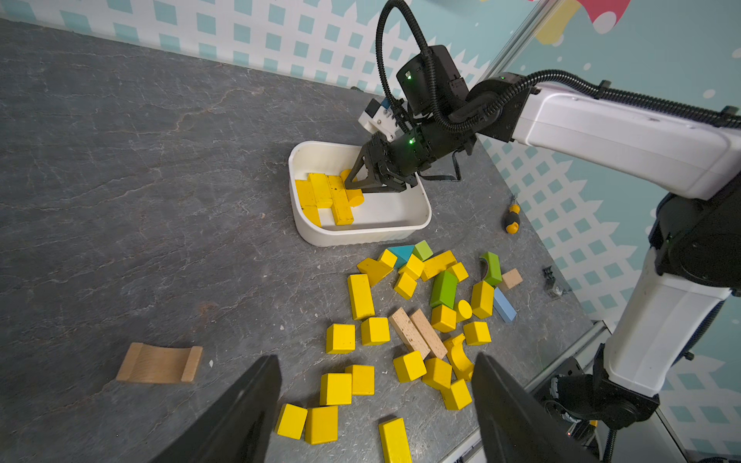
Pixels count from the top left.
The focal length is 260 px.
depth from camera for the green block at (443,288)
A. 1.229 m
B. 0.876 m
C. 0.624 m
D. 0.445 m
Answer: D.
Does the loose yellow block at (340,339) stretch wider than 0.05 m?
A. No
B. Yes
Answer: A.
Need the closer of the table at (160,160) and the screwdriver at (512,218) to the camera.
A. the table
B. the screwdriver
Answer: A.
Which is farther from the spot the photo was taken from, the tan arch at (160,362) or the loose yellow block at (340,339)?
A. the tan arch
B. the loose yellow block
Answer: B.
